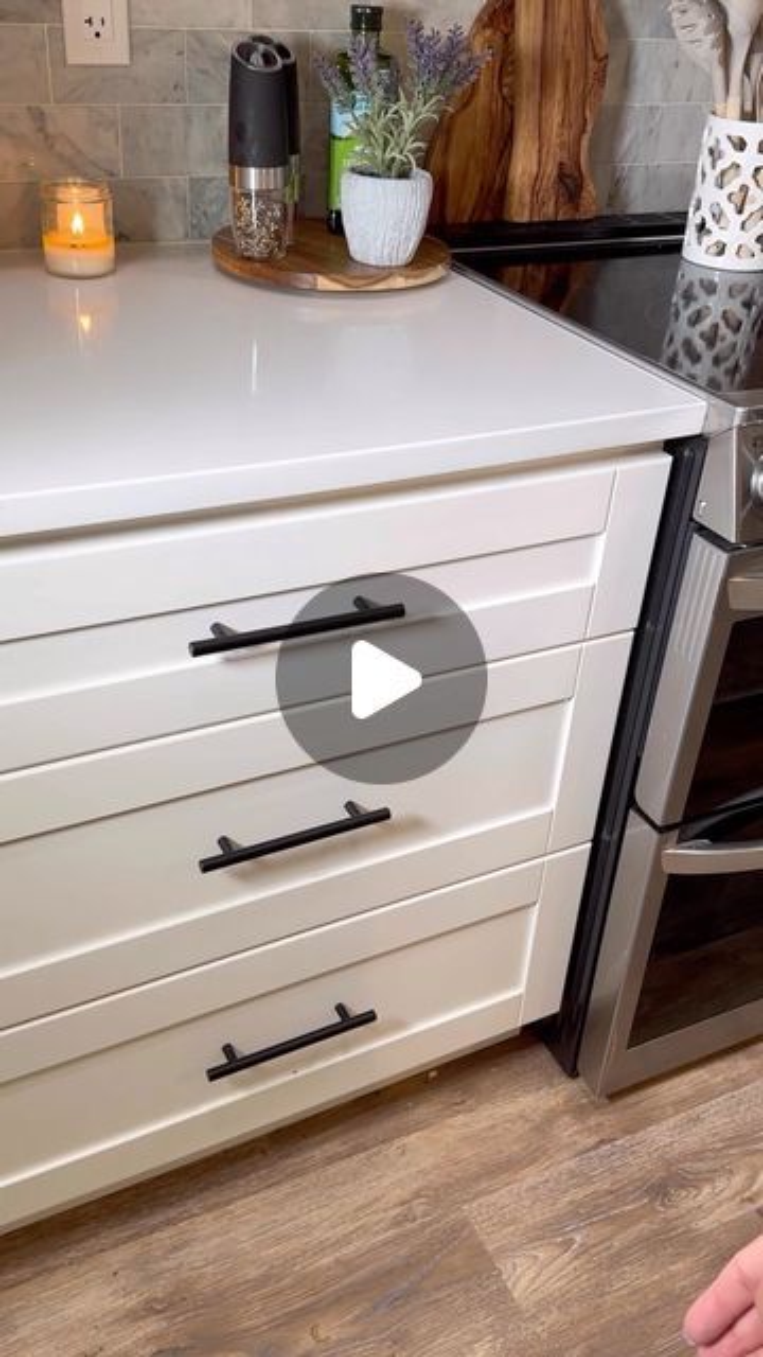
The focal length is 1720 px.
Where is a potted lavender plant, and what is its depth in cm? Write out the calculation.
Pixel: (395, 136)
Endpoints: (369, 261), (416, 20)
Span in the image = sqrt((416 - 369)^2 + (261 - 20)^2) = 246 px
Real span ≈ 23.8 cm
Depth = focal length * real span / span in the image = 1720 * 23.8 / 246 = 166.4 cm
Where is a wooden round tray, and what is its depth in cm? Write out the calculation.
Pixel: (329, 263)
Endpoints: (213, 255), (446, 270)
Span in the image = sqrt((446 - 213)^2 + (270 - 255)^2) = 233 px
Real span ≈ 23.0 cm
Depth = focal length * real span / span in the image = 1720 * 23.0 / 233 = 169.8 cm
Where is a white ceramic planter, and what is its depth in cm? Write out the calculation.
Pixel: (384, 217)
Endpoints: (365, 261), (416, 170)
Span in the image = sqrt((416 - 365)^2 + (261 - 170)^2) = 104 px
Real span ≈ 10.1 cm
Depth = focal length * real span / span in the image = 1720 * 10.1 / 104 = 167.0 cm
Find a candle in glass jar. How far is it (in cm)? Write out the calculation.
Pixel: (77, 227)
Endpoints: (73, 179), (83, 276)
Span in the image = sqrt((83 - 73)^2 + (276 - 179)^2) = 98 px
Real span ≈ 9.5 cm
Depth = focal length * real span / span in the image = 1720 * 9.5 / 98 = 166.7 cm
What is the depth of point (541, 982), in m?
1.814
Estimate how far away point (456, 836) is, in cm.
162.5
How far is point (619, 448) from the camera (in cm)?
148.7
